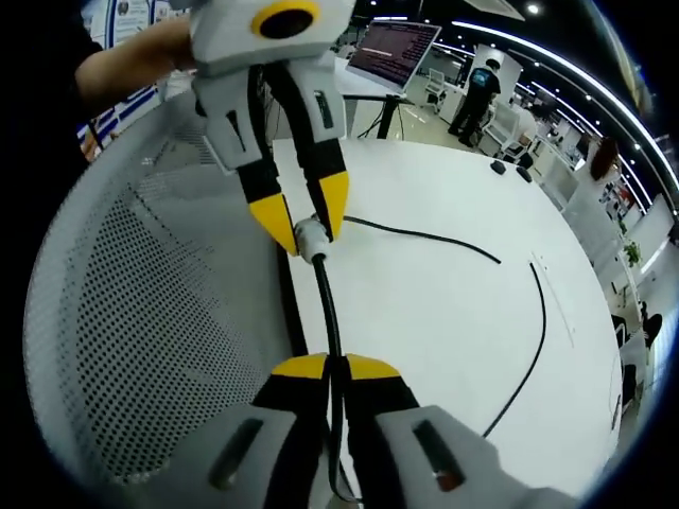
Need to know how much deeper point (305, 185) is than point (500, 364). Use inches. Looks like 5.7 inches.
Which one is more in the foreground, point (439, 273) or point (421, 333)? The nearer one is point (421, 333).
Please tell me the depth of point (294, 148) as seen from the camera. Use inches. 18.3 inches, roughly.
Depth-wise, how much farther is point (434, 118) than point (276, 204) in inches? Point (434, 118) is 124.8 inches farther back.
